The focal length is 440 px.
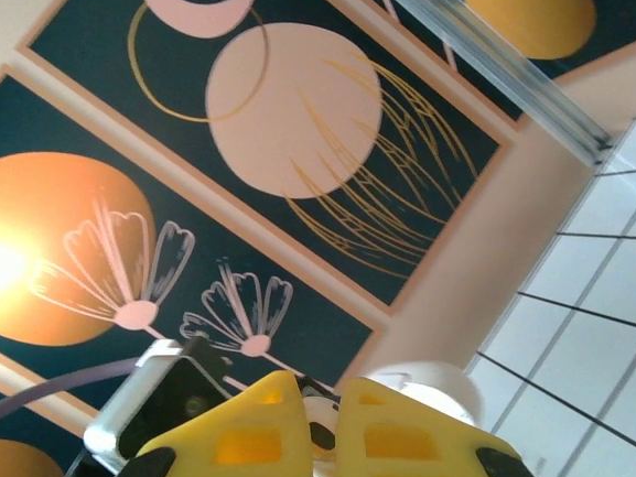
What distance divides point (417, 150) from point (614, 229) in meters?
0.277

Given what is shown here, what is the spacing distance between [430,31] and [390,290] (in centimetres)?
39.4

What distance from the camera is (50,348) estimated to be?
0.576 metres

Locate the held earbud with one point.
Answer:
(321, 426)

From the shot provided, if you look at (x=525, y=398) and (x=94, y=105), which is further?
(x=94, y=105)

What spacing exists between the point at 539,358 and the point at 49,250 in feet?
2.058

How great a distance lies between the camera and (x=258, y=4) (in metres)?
0.609

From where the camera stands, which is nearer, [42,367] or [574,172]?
[42,367]

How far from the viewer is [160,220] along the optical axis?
0.597 metres

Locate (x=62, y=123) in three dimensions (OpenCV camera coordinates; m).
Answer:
(-0.338, -0.151, 0.569)

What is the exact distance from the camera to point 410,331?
2.166 feet

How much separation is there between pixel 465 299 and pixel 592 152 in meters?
0.311

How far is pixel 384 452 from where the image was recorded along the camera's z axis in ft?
0.235

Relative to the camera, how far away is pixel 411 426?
0.070 metres

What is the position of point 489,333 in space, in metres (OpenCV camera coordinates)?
(0.238, 0.131, 0.600)

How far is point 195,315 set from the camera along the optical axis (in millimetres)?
610

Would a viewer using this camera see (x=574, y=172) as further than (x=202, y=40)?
Yes

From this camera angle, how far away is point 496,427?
489 millimetres

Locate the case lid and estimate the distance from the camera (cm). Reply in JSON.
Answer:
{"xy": [437, 381], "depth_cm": 11.4}
